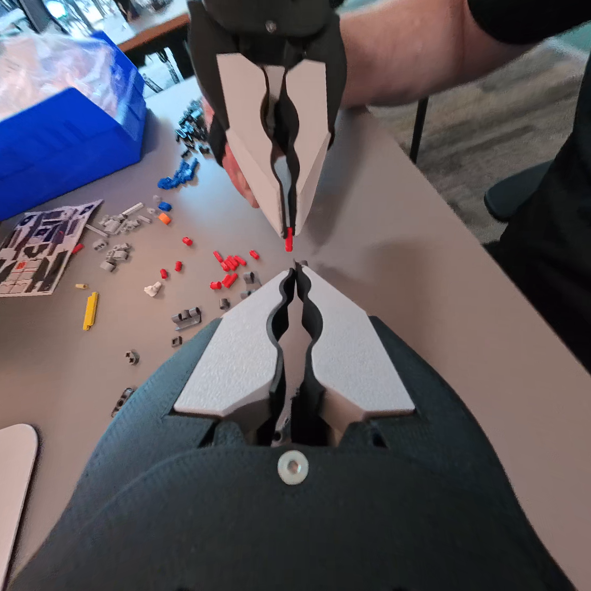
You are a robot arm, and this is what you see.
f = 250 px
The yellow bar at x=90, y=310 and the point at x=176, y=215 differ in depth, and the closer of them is the yellow bar at x=90, y=310.
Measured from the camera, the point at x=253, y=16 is 0.136 m away.
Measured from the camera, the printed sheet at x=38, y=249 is 0.336 m away.
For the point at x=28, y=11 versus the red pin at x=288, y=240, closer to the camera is the red pin at x=288, y=240.
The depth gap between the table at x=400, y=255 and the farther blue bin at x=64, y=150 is 0.137 m.
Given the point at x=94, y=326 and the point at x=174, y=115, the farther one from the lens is the point at x=174, y=115.
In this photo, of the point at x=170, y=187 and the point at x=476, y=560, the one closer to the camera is the point at x=476, y=560.
